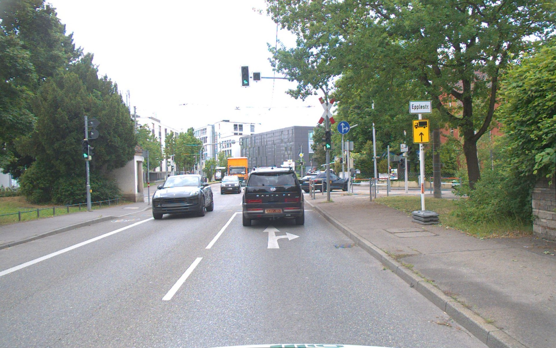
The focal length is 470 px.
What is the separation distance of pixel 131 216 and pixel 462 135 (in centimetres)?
1390

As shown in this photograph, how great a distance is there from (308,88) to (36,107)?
47.6ft

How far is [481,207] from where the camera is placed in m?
10.6

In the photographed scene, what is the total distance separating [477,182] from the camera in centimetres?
1052

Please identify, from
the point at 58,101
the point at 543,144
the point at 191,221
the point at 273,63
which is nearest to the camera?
the point at 543,144

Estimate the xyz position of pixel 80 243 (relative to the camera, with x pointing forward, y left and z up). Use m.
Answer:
(11.76, 5.08, -1.72)

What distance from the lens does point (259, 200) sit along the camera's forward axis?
43.0 ft

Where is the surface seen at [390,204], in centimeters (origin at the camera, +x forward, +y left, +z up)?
(1751, -405, -119)

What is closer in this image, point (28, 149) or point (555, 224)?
point (555, 224)

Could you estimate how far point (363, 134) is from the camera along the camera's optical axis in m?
56.9

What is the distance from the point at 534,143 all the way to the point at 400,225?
14.7ft

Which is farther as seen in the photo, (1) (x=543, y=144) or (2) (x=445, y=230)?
(2) (x=445, y=230)

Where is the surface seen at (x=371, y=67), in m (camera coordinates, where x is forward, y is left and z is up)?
(16.78, -3.17, 3.55)

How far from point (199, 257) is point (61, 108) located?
18623 mm

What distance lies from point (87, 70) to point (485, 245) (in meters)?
25.2

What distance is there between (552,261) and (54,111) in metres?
23.4

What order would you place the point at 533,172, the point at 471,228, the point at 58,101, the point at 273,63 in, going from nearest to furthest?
1. the point at 533,172
2. the point at 471,228
3. the point at 273,63
4. the point at 58,101

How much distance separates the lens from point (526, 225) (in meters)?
9.68

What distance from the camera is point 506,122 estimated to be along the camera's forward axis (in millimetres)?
8653

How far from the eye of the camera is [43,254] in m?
10.4

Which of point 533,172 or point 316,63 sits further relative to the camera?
point 316,63

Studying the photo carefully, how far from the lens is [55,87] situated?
24.1 meters

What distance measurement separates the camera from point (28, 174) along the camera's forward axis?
25809 mm
